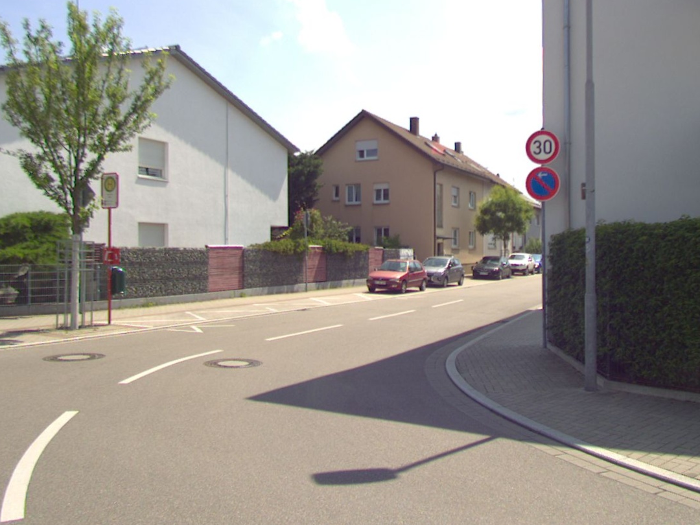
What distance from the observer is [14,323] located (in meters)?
15.5

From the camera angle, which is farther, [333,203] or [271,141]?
[333,203]

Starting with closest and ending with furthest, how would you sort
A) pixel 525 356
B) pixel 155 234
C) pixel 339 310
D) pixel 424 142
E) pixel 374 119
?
1. pixel 525 356
2. pixel 339 310
3. pixel 155 234
4. pixel 374 119
5. pixel 424 142

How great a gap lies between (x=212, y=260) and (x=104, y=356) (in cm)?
1147

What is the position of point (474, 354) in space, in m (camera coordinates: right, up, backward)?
(2.15, -1.53, -10.97)

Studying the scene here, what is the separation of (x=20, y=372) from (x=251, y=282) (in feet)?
48.2

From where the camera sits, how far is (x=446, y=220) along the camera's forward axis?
41.9m

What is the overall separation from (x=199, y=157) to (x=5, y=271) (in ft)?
32.7

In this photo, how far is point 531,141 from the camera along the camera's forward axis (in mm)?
11107

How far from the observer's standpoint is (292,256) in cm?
2572

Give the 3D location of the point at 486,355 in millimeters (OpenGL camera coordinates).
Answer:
(2336, -1531, -10907)

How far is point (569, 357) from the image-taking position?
9672 millimetres

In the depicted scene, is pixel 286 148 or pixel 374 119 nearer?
pixel 286 148

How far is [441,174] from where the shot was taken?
4117 centimetres

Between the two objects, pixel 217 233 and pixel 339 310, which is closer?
pixel 339 310

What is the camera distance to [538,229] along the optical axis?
77923 millimetres

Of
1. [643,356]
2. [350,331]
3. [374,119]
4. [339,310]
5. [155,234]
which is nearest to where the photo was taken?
[643,356]

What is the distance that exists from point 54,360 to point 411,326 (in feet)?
26.3

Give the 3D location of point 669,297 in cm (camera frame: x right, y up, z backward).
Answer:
(362, -39, -710)

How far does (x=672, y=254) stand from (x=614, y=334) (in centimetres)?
123

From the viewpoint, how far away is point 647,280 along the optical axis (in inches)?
288

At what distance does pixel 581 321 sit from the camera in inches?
359

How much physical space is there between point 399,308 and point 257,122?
1191 cm
